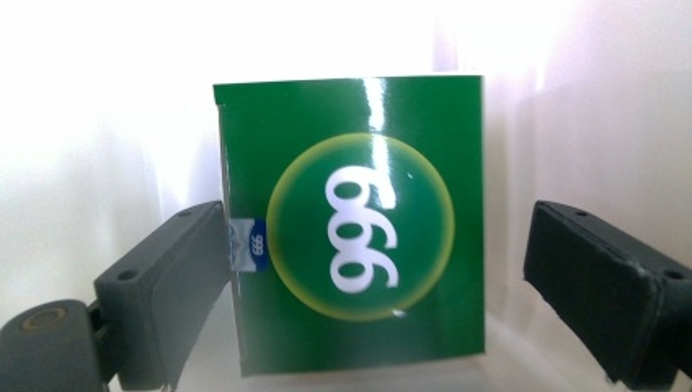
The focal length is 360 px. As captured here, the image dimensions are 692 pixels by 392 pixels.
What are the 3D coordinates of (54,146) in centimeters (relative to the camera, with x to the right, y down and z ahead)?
(-14.4, -2.4, 17.4)

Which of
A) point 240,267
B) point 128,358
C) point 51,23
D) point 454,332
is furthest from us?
point 51,23

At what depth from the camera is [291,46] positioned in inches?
6.78

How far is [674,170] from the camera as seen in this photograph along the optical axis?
18.6 centimetres

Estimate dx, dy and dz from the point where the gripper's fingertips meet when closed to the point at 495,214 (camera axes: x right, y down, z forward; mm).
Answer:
(70, 3, 73)

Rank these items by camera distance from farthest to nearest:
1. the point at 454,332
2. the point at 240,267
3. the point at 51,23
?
1. the point at 51,23
2. the point at 454,332
3. the point at 240,267

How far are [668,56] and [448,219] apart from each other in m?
0.17

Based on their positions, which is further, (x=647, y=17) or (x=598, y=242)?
(x=647, y=17)

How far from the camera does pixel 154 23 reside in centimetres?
16.9

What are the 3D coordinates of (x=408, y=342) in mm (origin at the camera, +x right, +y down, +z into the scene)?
(19, 44, 106)

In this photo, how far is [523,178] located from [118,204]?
208 mm

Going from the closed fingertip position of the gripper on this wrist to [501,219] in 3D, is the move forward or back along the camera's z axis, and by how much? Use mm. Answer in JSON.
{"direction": "forward", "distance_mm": 74}

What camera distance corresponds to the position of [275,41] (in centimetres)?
17.2

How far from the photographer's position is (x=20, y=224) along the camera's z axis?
0.18m

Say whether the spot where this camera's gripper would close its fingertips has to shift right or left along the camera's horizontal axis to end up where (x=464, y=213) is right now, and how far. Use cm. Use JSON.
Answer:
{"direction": "right", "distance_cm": 2.6}

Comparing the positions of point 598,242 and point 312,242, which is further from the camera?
point 312,242

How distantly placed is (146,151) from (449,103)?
5.89 inches

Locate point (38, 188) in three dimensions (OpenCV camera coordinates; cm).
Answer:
(-15.4, -0.3, 17.6)

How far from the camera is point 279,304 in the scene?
0.10 metres

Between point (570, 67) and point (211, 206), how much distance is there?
0.18 metres

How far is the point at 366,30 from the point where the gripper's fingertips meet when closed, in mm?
106

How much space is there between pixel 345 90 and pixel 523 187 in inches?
5.13

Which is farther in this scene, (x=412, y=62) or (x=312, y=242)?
(x=412, y=62)

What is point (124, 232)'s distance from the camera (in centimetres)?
18.0

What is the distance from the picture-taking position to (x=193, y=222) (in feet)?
0.27

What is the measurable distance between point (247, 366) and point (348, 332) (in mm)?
32

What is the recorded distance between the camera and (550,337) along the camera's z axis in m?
0.20
